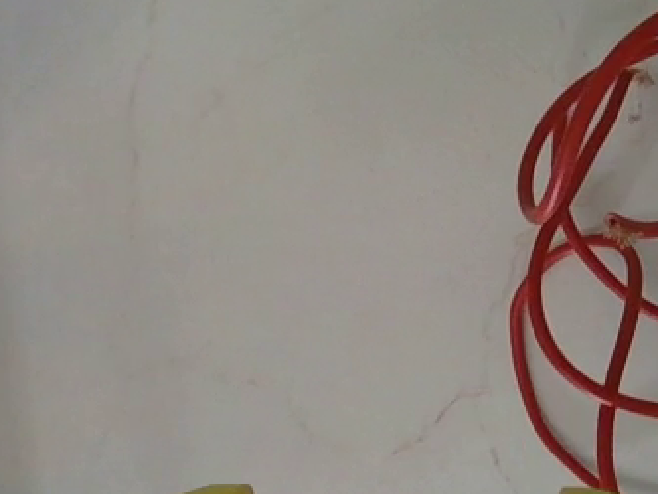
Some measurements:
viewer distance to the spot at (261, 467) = 0.282 metres
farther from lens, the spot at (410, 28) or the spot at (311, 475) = the spot at (311, 475)
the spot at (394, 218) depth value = 0.227 metres
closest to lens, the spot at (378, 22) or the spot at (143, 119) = the spot at (378, 22)
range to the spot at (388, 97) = 0.222 metres
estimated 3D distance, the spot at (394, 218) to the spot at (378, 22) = 0.056 metres
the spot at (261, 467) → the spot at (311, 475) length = 0.024 metres
